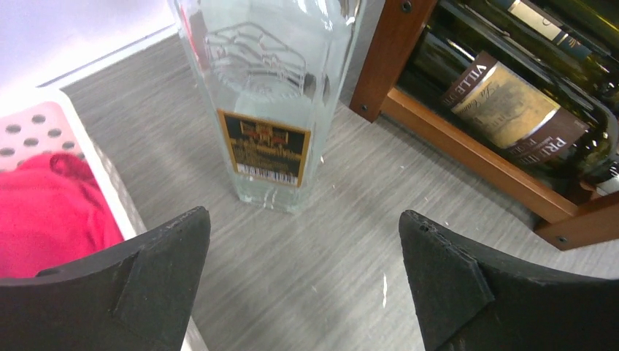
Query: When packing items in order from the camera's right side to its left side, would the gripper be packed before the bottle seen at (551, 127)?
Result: No.
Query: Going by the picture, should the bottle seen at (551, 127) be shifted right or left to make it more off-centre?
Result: Right.
